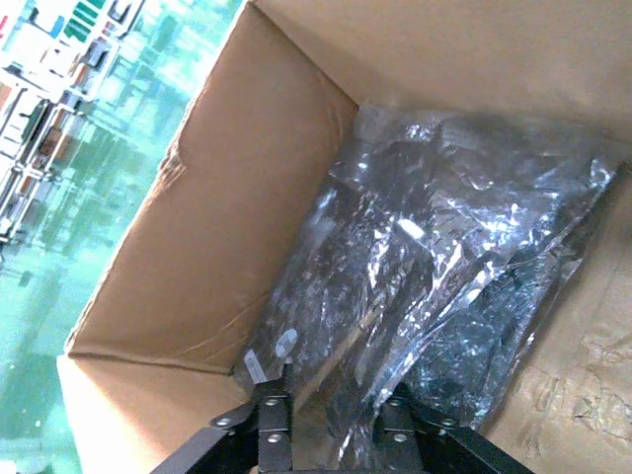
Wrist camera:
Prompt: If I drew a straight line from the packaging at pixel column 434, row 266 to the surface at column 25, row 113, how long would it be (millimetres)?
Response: 6025 mm.

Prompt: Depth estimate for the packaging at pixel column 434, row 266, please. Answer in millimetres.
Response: 208 mm.

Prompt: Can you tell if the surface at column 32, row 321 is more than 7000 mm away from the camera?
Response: Nope.

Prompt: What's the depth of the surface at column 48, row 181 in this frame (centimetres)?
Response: 510.2 cm.

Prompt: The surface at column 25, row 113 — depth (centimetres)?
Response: 475.6 cm.

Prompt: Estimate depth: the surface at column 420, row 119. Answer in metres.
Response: 0.244 m.

